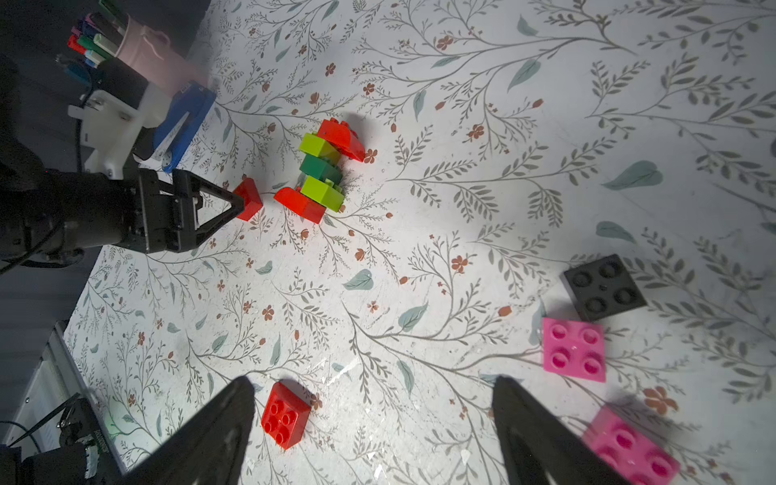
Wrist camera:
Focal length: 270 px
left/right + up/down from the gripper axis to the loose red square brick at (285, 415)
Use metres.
left 0.083 and down 0.156
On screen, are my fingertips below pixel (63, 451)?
no
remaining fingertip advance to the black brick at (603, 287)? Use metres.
0.079
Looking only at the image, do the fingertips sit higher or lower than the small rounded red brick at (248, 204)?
lower
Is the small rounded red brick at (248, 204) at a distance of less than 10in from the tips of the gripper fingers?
no
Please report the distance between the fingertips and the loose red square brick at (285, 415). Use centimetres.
19.9
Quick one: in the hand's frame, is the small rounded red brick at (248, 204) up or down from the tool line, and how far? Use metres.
down 0.029
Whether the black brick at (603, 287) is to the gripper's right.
yes
